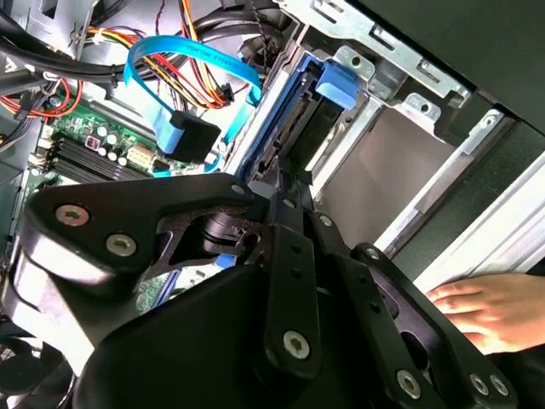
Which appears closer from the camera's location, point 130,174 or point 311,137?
point 311,137

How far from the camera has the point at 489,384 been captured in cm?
8.1

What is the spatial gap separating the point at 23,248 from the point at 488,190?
161 millimetres

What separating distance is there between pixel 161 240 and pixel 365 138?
0.24 m

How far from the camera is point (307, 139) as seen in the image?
15.2cm

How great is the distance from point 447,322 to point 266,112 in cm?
10.8

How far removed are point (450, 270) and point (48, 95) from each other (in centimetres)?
43.5

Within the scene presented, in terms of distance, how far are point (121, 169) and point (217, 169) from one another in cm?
10.6

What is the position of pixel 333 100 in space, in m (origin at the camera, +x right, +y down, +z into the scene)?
(0.025, -0.041, 0.135)

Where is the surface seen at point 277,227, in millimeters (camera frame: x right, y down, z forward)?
(2, 7, 99)

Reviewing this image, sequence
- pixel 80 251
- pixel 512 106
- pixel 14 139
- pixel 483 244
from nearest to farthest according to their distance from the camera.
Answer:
pixel 80 251
pixel 512 106
pixel 14 139
pixel 483 244

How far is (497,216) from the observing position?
13.80 inches

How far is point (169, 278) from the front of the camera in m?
0.37

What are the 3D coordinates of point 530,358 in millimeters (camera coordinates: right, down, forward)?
(432, 258, 555)

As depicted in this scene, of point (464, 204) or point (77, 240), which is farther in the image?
point (464, 204)

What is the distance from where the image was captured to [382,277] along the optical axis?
0.11 m

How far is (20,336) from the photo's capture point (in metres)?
0.32

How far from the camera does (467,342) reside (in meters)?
0.09

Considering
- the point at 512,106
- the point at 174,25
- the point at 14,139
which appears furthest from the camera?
the point at 14,139

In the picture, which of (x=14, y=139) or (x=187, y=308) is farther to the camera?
(x=14, y=139)

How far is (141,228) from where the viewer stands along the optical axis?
0.08 m

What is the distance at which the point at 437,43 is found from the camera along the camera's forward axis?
115mm

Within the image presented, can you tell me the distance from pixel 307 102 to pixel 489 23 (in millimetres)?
68
